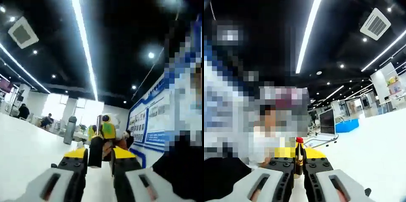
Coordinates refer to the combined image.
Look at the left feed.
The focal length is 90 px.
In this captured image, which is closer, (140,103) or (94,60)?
(94,60)

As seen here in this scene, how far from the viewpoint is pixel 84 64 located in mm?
2717

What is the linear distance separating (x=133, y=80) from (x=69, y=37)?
246.8 cm

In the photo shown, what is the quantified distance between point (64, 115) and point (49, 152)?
15.463ft

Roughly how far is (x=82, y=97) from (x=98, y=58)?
120.73 inches

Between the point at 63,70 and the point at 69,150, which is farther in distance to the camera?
the point at 63,70

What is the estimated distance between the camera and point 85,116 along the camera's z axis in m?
4.63

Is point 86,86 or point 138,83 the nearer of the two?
point 138,83

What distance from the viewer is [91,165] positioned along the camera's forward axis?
0.291ft

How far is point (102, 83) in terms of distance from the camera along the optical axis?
354.0 centimetres

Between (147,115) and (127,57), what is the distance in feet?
5.84

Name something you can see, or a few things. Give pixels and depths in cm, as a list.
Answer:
- black lipstick cap (95, 151): 10.3 cm

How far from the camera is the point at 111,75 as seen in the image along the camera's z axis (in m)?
2.98

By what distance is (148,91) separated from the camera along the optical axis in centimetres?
283.1

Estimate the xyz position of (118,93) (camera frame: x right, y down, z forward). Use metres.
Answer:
(0.765, -0.352, 3.936)

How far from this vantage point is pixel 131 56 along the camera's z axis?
2084 millimetres

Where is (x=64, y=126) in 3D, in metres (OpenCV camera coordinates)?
(-1.170, 0.807, 2.597)

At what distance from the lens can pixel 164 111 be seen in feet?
5.31
